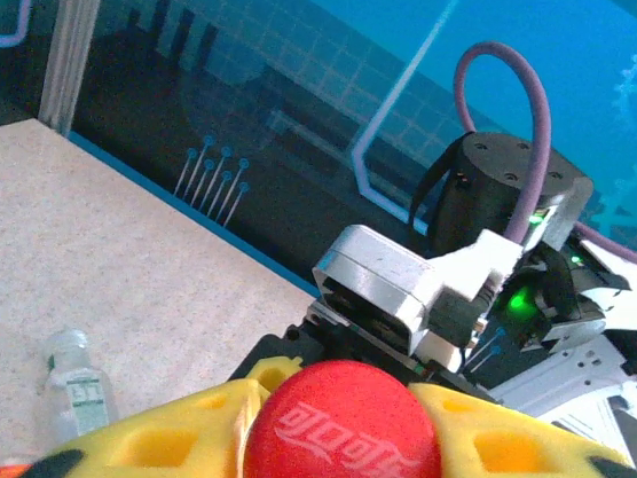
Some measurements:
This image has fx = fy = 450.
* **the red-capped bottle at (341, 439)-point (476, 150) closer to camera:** The red-capped bottle at (341, 439).
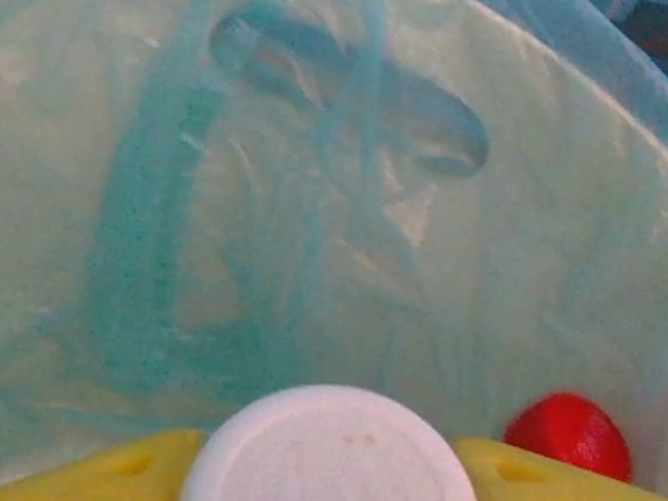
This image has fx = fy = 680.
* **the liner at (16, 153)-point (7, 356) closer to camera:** The liner at (16, 153).
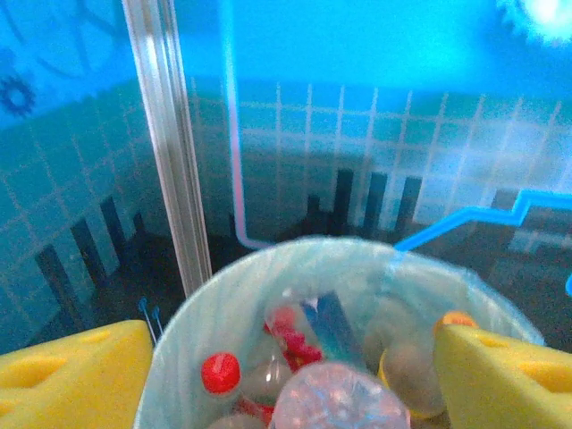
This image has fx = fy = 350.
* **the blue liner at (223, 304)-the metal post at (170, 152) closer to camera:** The blue liner.
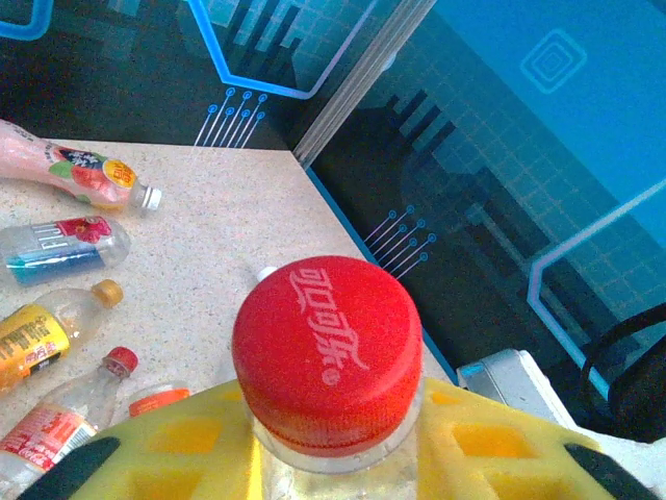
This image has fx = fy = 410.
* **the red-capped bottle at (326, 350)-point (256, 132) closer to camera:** The red-capped bottle at (326, 350).
